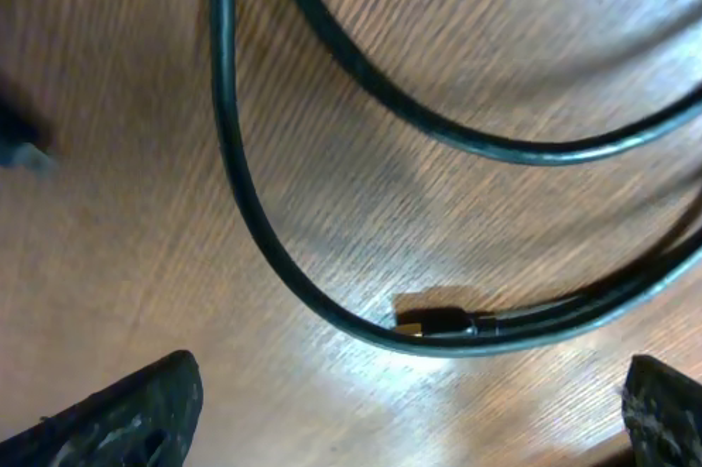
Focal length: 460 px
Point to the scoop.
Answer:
I can't answer that: there isn't a scoop in the photo.
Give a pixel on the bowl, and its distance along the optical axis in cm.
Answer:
I can't tell, because I don't see any bowl.
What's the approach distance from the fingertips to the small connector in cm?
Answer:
7.4 centimeters
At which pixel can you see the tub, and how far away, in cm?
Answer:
I don't see the tub anywhere in the frame.
